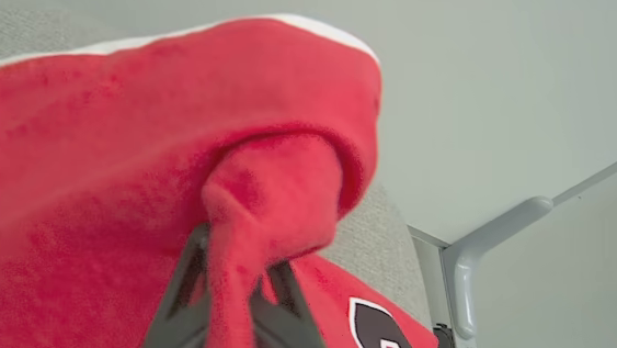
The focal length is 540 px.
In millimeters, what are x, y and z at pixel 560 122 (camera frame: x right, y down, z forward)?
(308, -63, 737)

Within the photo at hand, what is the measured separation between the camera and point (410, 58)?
26.09 inches

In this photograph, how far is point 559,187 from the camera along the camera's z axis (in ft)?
2.73

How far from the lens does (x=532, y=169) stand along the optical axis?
80.3cm

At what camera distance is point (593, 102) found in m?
0.71

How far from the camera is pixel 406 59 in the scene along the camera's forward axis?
662 millimetres

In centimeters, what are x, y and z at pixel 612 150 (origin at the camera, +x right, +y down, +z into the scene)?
(38.7, -2.9, 77.6)

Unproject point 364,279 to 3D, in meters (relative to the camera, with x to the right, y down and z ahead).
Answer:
(0.030, 0.060, 0.315)

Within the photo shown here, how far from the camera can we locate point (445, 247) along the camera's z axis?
939mm

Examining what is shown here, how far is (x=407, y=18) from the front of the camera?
622 mm

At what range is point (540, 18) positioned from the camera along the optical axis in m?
0.63

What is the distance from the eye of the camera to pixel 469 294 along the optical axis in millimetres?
894
